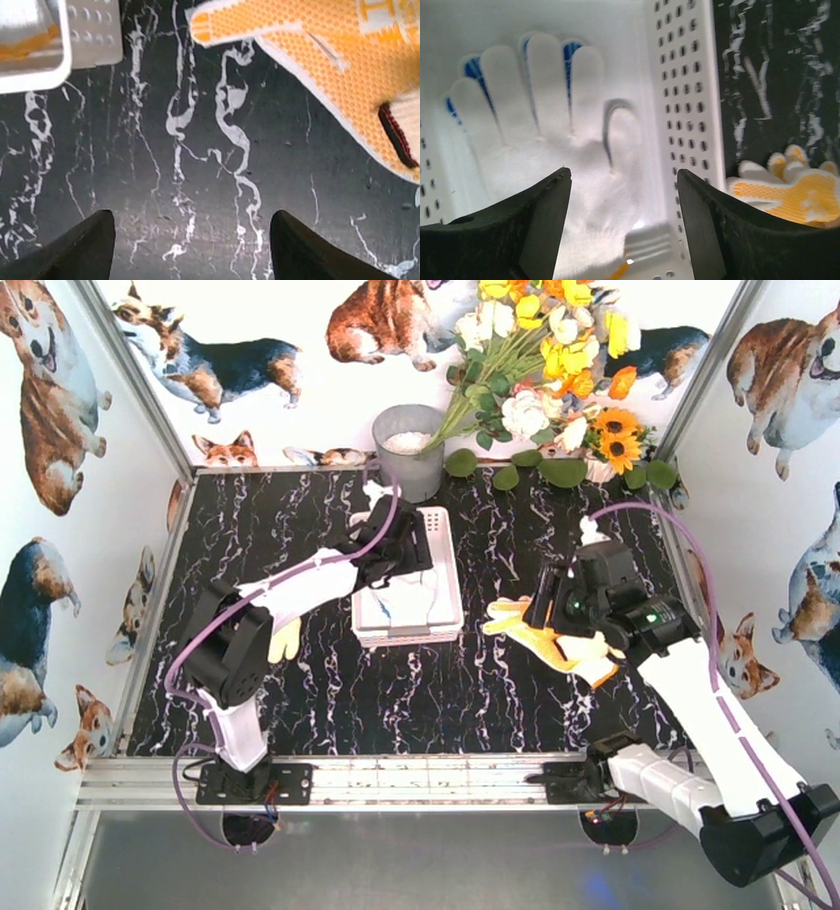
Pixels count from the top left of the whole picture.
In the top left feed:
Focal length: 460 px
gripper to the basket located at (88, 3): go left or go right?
left

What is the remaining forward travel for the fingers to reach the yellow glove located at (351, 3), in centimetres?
16 centimetres

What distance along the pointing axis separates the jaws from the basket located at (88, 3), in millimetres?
185 millimetres

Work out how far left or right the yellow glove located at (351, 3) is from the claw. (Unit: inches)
right: 4 inches

